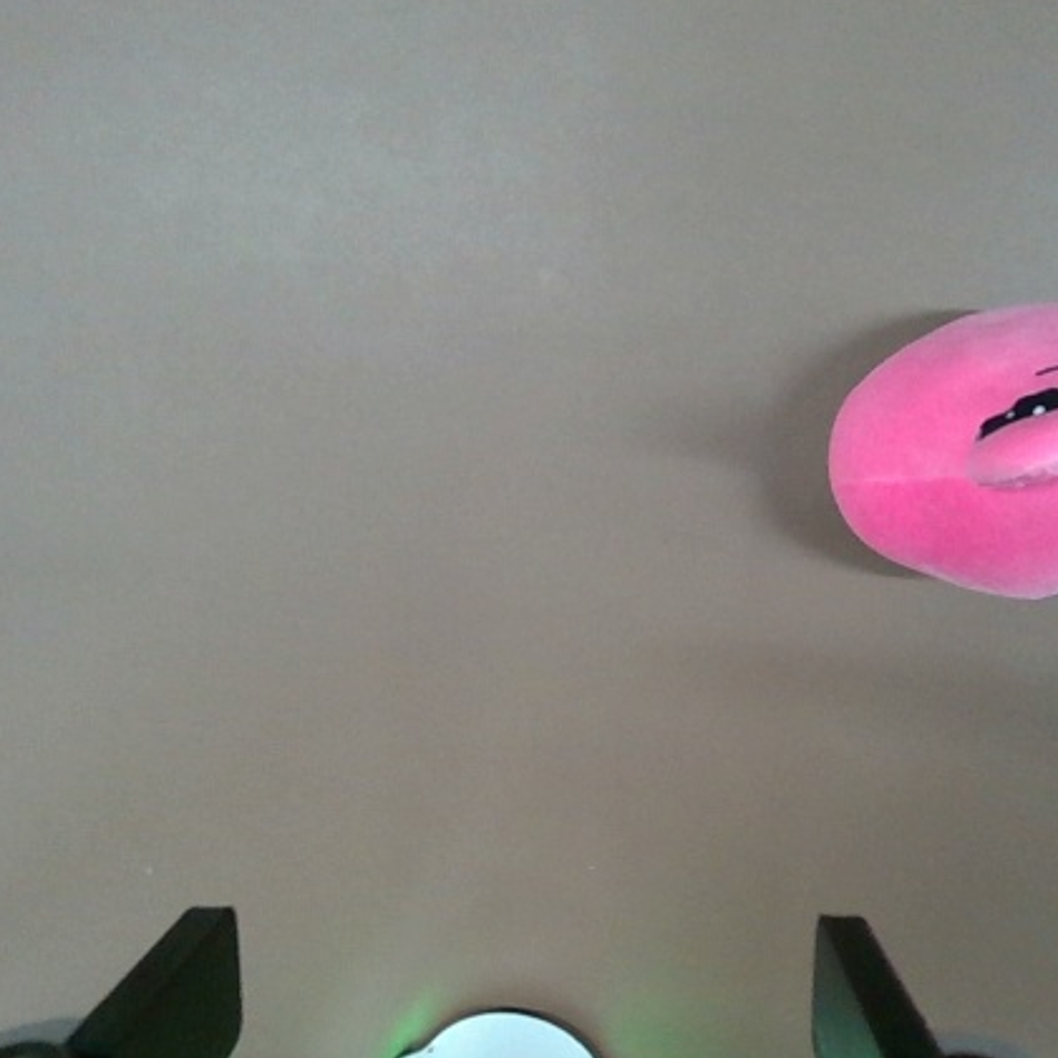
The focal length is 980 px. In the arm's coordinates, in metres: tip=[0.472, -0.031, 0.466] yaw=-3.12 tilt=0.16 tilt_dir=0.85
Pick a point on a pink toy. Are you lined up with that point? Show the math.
Pink toy: at (1026, 444)
Spot straight below the gripper: (652, 559)
Gap right in the image ≈ 0.159 m
Gap up in the image ≈ 0.075 m
Image right, in the arm's axes = (cos(yaw), sin(yaw)) = (cos(-3.12), sin(-3.12)) = (-1.000, -0.022)
Image up, in the arm's axes = (-sin(yaw), cos(yaw)) = (0.022, -1.000)
Move = gap right × image right + gap up × image up = 0.159 × (-1.000, -0.022) + 0.075 × (0.022, -1.000) = (-0.157, -0.078) m
Goal = tip + move = (0.472, -0.031) + (-0.157, -0.078) = (0.315, -0.109) m
Distance to move = √((-0.157)² + (-0.078)²) = 0.175 m
Lined up (within 0.02 m)? 0.175 ≥ 0.02, so no
